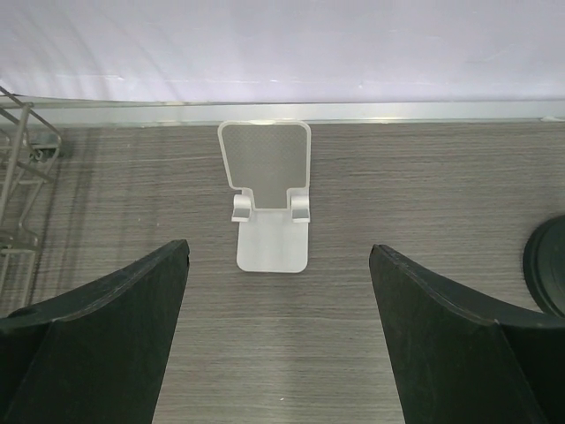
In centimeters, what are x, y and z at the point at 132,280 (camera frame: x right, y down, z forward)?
(-4.4, 2.0, 9.9)

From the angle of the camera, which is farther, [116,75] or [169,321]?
[116,75]

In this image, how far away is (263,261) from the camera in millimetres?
321

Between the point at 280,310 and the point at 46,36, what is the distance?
366 millimetres

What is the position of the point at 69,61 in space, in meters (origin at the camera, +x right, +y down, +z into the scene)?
(-0.239, -0.167, 0.381)

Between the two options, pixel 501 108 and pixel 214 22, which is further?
pixel 501 108

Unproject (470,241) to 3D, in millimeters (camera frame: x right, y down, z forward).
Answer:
(176, 28, 324)

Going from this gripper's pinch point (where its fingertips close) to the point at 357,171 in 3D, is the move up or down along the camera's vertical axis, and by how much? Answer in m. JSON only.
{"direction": "up", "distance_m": 0.058}

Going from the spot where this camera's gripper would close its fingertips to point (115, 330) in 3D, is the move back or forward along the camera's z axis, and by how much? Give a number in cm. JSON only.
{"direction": "back", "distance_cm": 6.3}

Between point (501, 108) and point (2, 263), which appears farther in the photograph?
point (501, 108)

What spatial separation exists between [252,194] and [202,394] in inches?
6.95

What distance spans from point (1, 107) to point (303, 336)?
0.335 metres

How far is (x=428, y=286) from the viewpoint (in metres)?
0.095

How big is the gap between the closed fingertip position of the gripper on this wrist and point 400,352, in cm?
6.2

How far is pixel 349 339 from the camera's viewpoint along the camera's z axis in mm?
303

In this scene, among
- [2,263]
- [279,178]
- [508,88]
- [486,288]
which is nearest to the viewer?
[279,178]

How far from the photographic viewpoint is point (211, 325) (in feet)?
1.023

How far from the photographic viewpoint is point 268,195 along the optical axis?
28.9 centimetres

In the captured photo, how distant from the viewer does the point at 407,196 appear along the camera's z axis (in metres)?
0.340

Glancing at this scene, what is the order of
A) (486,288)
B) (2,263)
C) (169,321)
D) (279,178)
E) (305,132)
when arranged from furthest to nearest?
1. (2,263)
2. (486,288)
3. (279,178)
4. (305,132)
5. (169,321)

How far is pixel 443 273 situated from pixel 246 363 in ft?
0.640

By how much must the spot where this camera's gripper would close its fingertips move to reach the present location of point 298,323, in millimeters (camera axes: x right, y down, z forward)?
(16, 82, 159)

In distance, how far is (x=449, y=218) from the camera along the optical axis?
1.087 ft

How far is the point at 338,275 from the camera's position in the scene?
320 mm

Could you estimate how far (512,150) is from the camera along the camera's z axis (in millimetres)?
350

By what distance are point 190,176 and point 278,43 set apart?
6.28 inches

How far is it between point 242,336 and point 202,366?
0.042 metres
